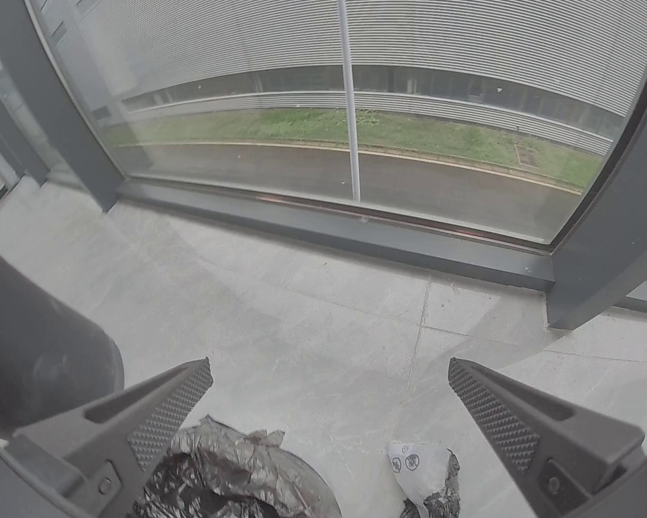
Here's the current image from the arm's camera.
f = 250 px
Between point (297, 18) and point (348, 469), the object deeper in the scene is point (348, 469).
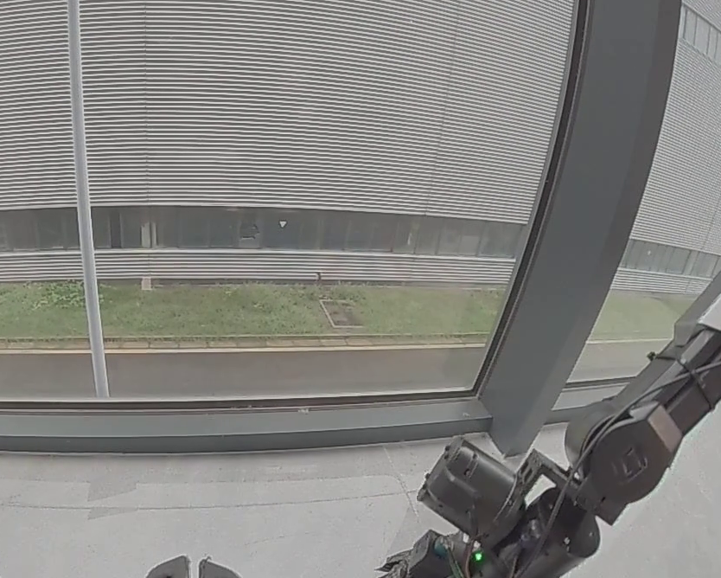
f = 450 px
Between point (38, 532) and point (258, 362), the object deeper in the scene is point (258, 362).
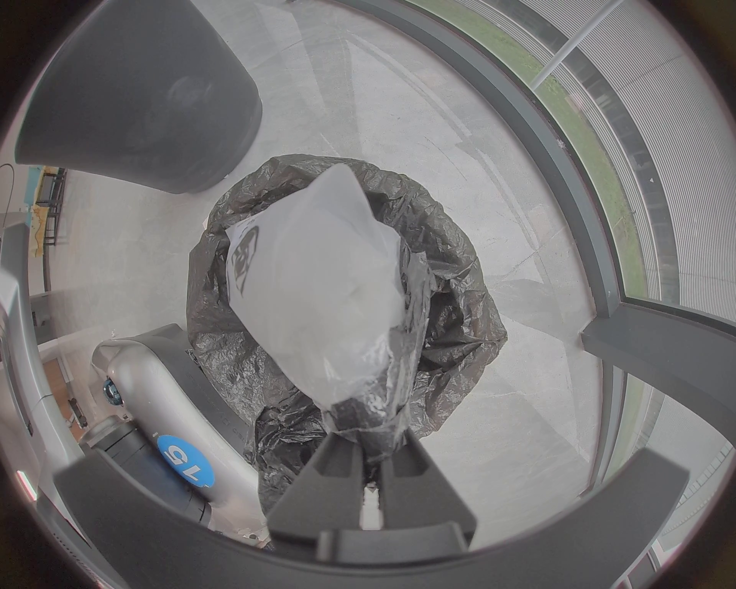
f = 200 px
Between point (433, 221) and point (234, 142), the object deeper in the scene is point (234, 142).
